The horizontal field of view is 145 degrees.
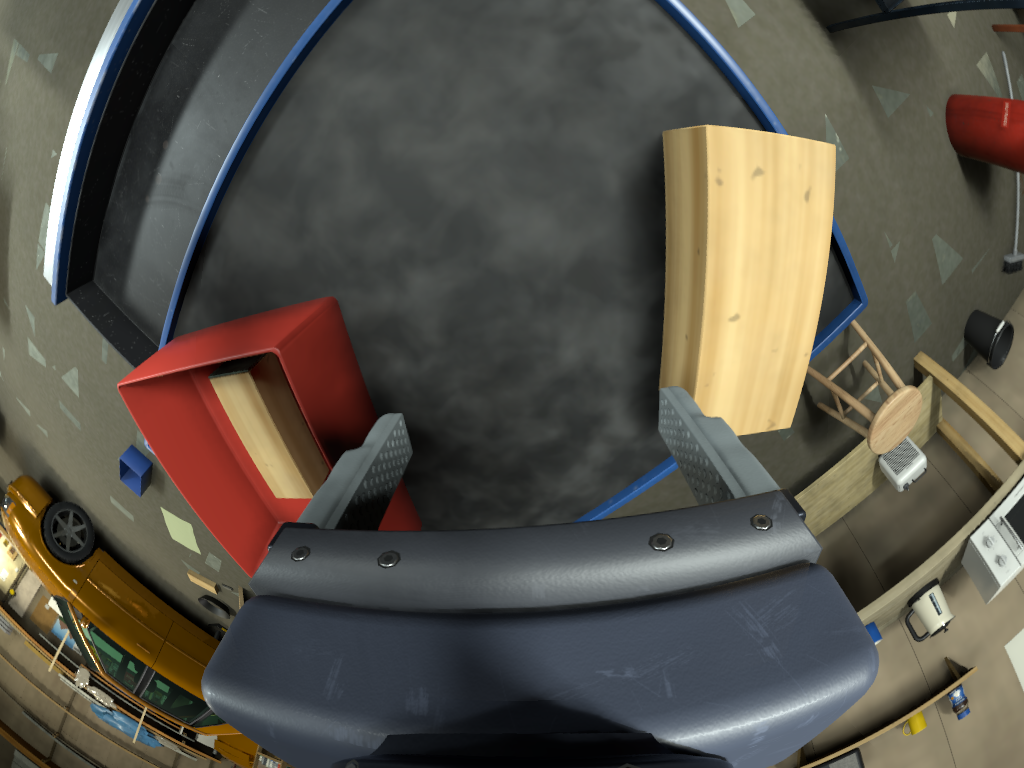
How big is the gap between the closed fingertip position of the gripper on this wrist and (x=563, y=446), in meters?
0.195

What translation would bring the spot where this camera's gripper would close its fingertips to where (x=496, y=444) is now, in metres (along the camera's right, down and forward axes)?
(-0.022, 0.037, 0.187)

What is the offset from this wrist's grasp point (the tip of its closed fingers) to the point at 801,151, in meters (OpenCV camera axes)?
(0.150, -0.143, -0.008)

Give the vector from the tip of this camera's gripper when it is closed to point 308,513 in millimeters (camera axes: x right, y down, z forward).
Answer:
(-67, 22, -60)

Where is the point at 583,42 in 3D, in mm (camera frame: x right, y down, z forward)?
(45, -214, 187)

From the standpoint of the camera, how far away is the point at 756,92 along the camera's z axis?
0.184 meters

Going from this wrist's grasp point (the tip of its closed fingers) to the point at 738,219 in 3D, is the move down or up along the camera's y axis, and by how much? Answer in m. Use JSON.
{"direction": "up", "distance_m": 0.103}

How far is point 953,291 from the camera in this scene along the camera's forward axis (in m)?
1.108

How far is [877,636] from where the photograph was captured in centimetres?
90.3

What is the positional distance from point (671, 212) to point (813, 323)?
0.119 m

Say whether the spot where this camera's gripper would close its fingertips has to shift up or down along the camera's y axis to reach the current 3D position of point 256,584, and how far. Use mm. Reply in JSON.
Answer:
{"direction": "down", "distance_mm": 24}

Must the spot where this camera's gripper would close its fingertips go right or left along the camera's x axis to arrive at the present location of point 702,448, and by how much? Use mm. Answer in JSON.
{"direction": "right", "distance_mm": 50}

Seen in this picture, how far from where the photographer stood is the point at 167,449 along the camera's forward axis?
0.894 feet

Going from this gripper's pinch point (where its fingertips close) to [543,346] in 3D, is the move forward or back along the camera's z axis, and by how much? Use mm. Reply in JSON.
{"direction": "forward", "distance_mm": 137}

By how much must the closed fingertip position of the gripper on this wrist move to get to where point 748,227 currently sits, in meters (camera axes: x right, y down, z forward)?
(0.120, -0.100, 0.018)

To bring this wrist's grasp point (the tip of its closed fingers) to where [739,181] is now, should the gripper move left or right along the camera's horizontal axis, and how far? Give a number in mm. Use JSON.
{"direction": "right", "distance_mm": 111}

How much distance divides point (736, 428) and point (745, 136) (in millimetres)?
188

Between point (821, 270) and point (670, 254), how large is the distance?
10.3cm

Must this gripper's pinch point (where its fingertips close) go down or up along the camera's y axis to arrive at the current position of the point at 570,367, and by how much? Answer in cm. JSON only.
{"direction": "up", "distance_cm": 2.8}

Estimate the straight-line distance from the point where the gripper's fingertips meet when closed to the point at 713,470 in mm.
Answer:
78
